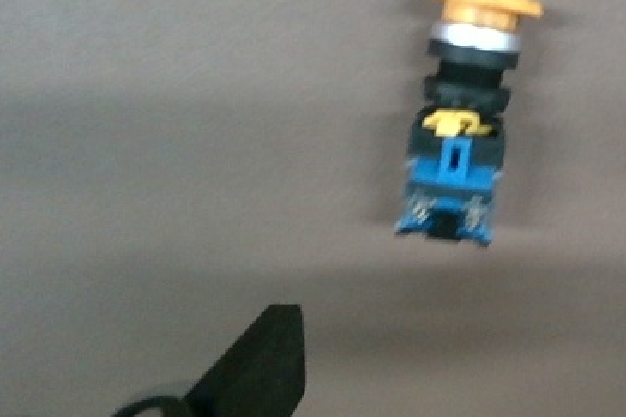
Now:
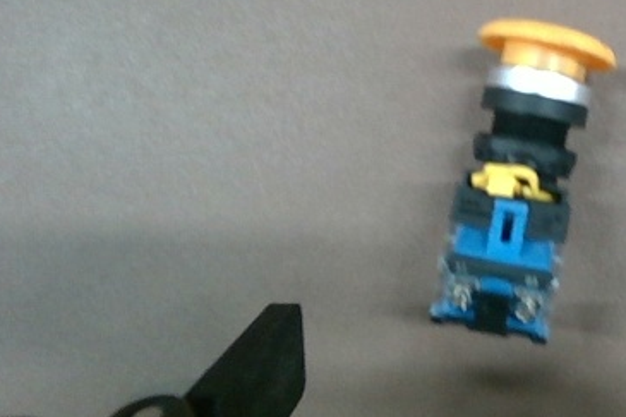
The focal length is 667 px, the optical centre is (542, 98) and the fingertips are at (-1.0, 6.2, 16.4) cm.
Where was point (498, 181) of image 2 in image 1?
[446, 124]
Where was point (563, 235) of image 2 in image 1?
[501, 161]
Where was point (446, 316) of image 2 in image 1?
[407, 228]
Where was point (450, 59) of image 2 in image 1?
[396, 4]
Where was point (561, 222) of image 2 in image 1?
[499, 151]
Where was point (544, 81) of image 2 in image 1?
[480, 36]
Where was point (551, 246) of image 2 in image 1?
[491, 170]
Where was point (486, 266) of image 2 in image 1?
[438, 190]
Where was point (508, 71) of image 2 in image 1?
[449, 26]
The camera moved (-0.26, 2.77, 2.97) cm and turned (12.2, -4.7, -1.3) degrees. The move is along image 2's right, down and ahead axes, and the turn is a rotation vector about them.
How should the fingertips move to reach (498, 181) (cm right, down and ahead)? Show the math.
In image 1: (446, 124)
Lens distortion: small
Corrected for the turn = (446, 124) rotated by (-12.2, 4.7, 1.3) degrees = (497, 267)
Parallax in y = 267 - 181 = 86 px
Pixels from centre = 267 - 98 = 169 px
Depth = (focal length * move down - pixels from centre * move ahead) / parallax = (667 * 2.77 - 169 * 2.97) / 86 = (1847.59 - 501.93) / 86 = 1345.66 / 86 = 15.6 cm
Right of the camera = (x - centre x) * depth / focal length = (498 - 542) * 15.6 / 667 = -1.0 cm
Down from the camera = (y - centre y) * depth / focal length = (181 - 98) * 15.6 / 667 = 1.9 cm
Offset = (right, down, depth) - fingertips = (-1.0, 1.9, 15.6) - (-1.0, 6.2, 16.4) = (0.0, -4.3, -0.8) cm
Between the fingers? no
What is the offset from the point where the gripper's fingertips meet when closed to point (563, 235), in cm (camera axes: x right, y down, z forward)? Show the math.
In image 1: (501, 161)
Lens distortion: small
Corrected for the turn = (501, 161) rotated by (-12.2, 4.7, 1.3) degrees = (552, 309)
Parallax in y = 309 - 235 = 74 px
Pixels from centre = 309 - 98 = 211 px
Depth = (focal length * move down - pixels from centre * move ahead) / parallax = (667 * 2.77 - 211 * 2.97) / 74 = (1847.59 - 626.67) / 74 = 1220.92 / 74 = 16.5 cm
Right of the camera = (x - centre x) * depth / focal length = (563 - 542) * 16.5 / 667 = 0.5 cm
Down from the camera = (y - centre y) * depth / focal length = (235 - 98) * 16.5 / 667 = 3.4 cm
Offset = (right, down, depth) - fingertips = (0.5, 3.4, 16.5) - (-1.0, 6.2, 16.4) = (1.5, -2.8, 0.1) cm
Between the fingers? no
